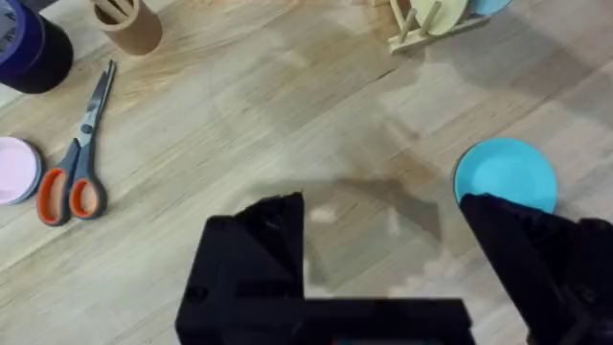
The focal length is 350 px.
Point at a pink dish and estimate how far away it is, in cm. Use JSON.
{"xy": [20, 169], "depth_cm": 41.5}
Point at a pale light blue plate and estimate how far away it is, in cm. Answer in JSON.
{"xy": [503, 169], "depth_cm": 40.6}
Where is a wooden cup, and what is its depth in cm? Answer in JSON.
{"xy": [135, 34], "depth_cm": 40.4}
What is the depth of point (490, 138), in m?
0.410
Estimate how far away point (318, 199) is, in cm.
41.1
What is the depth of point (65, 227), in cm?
41.6
